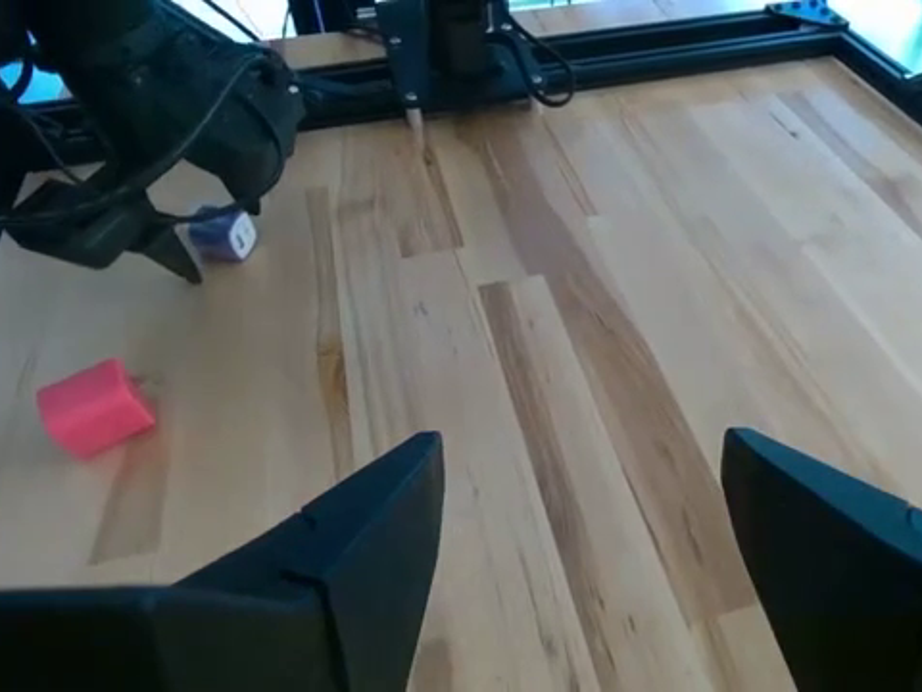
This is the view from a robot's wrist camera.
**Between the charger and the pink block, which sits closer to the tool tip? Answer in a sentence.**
That would be the pink block.

